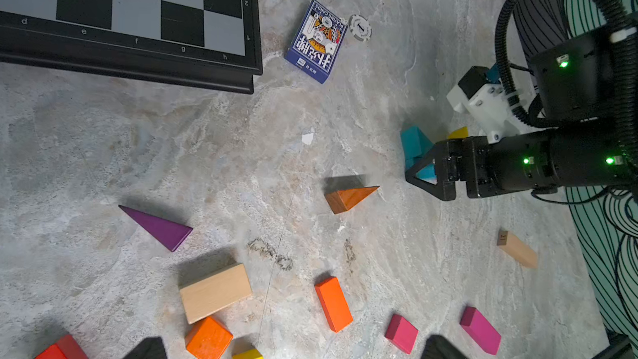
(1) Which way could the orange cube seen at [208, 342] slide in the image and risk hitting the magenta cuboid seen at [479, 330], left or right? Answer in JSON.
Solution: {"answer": "right"}
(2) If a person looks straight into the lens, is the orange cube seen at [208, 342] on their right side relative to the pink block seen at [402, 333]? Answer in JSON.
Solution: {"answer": "yes"}
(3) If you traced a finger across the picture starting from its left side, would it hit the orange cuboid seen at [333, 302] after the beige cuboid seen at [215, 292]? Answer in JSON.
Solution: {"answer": "yes"}
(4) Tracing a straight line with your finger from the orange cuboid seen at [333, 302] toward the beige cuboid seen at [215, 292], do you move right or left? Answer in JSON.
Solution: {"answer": "left"}
